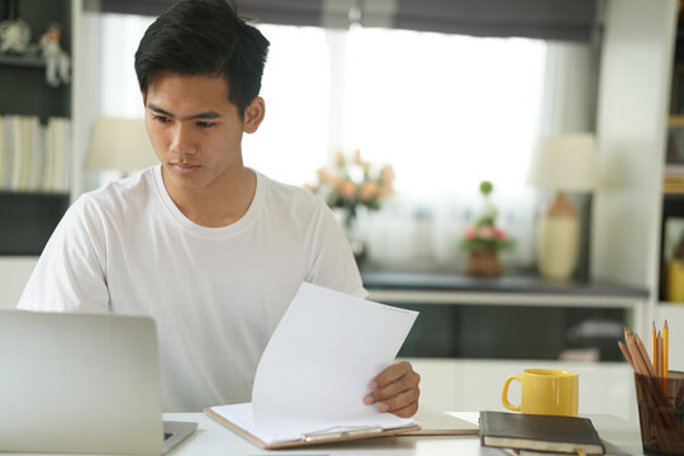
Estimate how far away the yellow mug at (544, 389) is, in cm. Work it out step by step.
Edges: (501, 388), (579, 393)
True size across the line of sight ~ 11.6 cm
Apparent size = sqrt((579 - 501)**2 + (393 - 388)**2) = 78 px
Focal length ~ 760 px
Depth = focal length * true size / apparent size = 760 * 11.6 / 78 = 113.0 cm
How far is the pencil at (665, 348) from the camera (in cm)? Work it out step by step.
Edges: (665, 319), (665, 378)
True size across the line of sight ~ 8.4 cm
Apparent size = 378 - 319 = 59 px
Depth = focal length * true size / apparent size = 760 * 8.4 / 59 = 108.2 cm
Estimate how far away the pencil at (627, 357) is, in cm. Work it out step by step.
Edges: (618, 341), (636, 369)
True size across the line of sight ~ 4.8 cm
Apparent size = sqrt((636 - 618)**2 + (369 - 341)**2) = 33 px
Depth = focal length * true size / apparent size = 760 * 4.8 / 33 = 110.5 cm
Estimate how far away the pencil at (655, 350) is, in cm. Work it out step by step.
Edges: (654, 321), (655, 373)
True size across the line of sight ~ 7.4 cm
Apparent size = sqrt((655 - 654)**2 + (373 - 321)**2) = 52 px
Depth = focal length * true size / apparent size = 760 * 7.4 / 52 = 108.2 cm
